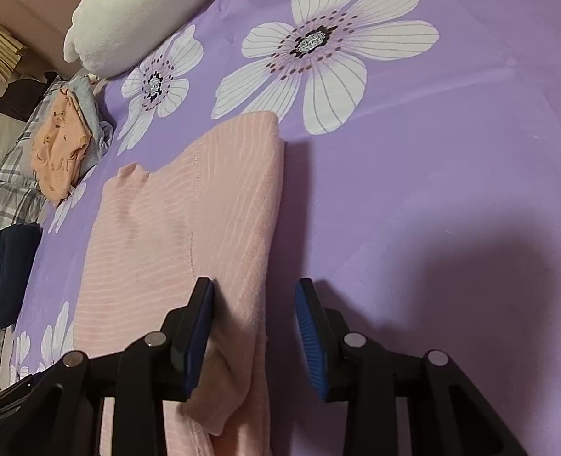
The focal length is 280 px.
Question: In the actual world, pixel (485, 106) is how far from pixel (338, 317)?
Options: 138mm | 245mm
Answer: 138mm

Question: Tell me the distance from the viewpoint to pixel (199, 203).
Options: 90mm | 160mm
Answer: 160mm

Question: Tell me if pixel (81, 340) is farther away than pixel (338, 317).
Options: Yes | No
Answer: Yes

Question: What is the direct line distance between pixel (201, 245) and pixel (81, 340)?
Options: 67mm | 145mm | 31mm | 14mm
Answer: 145mm

